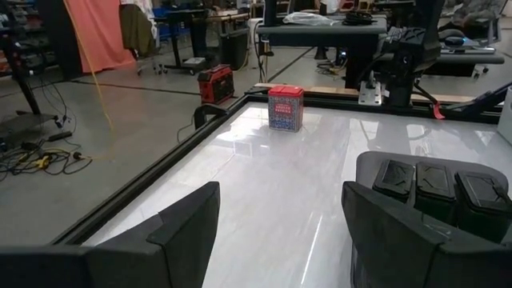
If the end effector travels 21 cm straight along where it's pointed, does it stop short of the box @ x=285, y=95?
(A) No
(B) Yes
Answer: B
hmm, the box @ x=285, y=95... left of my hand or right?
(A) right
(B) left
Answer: A
